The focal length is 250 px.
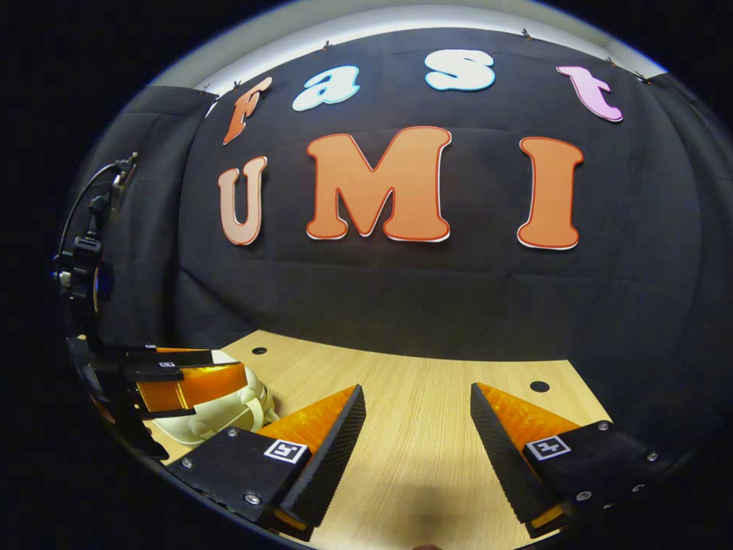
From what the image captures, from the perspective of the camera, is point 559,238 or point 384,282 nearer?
point 559,238

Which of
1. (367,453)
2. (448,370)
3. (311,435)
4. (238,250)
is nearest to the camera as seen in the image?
(311,435)

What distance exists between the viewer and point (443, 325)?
579 millimetres

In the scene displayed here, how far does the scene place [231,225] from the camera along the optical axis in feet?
2.40

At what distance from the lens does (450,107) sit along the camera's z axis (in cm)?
41.4

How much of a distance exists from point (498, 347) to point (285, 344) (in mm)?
649

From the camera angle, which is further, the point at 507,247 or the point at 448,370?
the point at 448,370

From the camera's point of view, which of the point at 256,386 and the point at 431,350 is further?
the point at 431,350

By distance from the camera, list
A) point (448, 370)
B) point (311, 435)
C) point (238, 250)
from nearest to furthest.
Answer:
point (311, 435), point (448, 370), point (238, 250)

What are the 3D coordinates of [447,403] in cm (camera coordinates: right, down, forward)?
(16.1, 31.5, 44.5)

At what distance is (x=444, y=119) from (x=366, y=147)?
0.629 ft

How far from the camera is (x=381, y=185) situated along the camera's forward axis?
515 millimetres

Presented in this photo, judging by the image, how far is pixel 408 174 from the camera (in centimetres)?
48.7

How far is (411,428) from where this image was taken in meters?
0.39

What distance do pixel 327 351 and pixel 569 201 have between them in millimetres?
785

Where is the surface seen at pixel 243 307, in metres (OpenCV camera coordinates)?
(-0.461, 0.128, 0.826)

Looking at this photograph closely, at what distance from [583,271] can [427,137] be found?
0.50m

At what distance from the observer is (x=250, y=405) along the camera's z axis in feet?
1.13

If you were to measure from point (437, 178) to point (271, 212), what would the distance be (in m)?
0.46

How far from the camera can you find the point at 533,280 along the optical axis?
46.3 centimetres

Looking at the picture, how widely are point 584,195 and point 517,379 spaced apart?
20.93 inches

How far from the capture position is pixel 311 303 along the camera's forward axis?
2.308ft

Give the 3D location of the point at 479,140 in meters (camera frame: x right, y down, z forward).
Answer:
(0.224, -0.334, 0.415)
